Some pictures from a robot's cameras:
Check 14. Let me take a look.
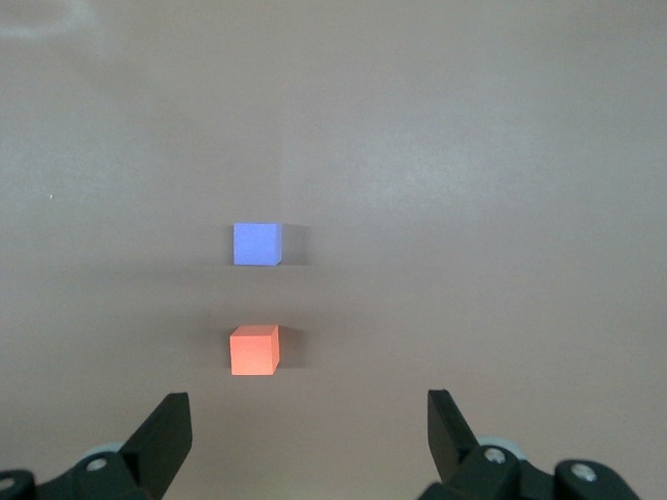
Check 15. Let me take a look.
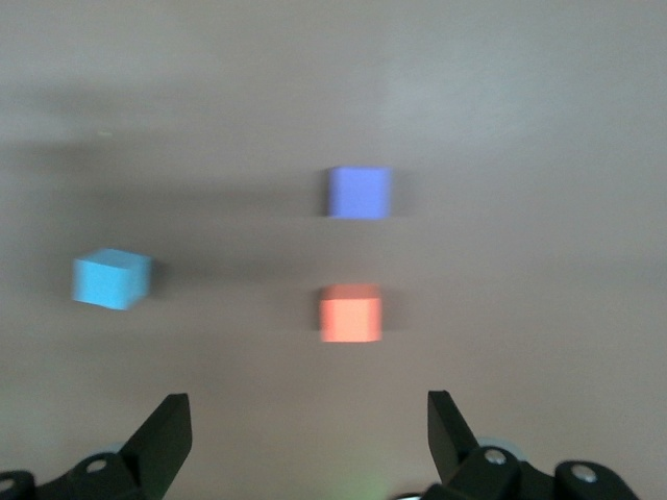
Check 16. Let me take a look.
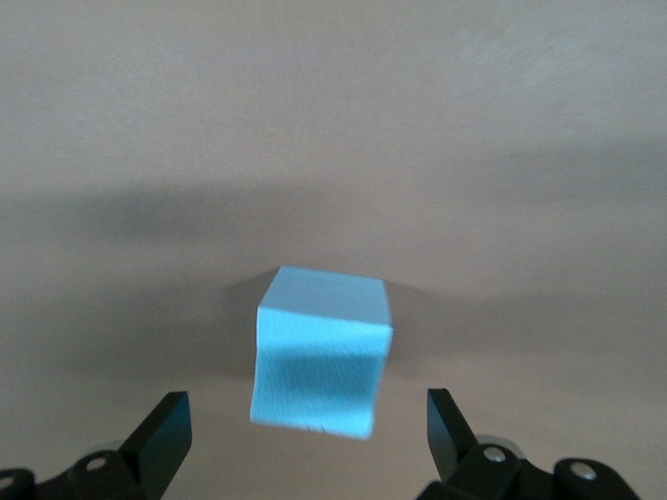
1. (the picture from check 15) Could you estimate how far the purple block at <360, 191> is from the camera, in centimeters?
Seen from the camera, the purple block at <360, 191> lies at a depth of 48.5 cm.
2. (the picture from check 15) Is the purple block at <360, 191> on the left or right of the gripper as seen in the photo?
The purple block at <360, 191> is positioned to the gripper's right.
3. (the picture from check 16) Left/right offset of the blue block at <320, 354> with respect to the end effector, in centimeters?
I need to move sideways to line up with the blue block at <320, 354>, and the move is 0.4 cm to the right.
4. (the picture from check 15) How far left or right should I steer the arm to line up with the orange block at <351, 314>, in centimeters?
The left/right displacement of the orange block at <351, 314> relative to the tool tip is 3.4 cm to the right.
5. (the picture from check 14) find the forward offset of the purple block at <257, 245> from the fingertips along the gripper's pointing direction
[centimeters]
Depth-wise, along the approach, the purple block at <257, 245> lies in front of the fingers by 42.4 cm.
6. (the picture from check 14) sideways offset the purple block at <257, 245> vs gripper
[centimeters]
Laterally, the purple block at <257, 245> lies away from the gripper tips by 9.9 cm to the left.
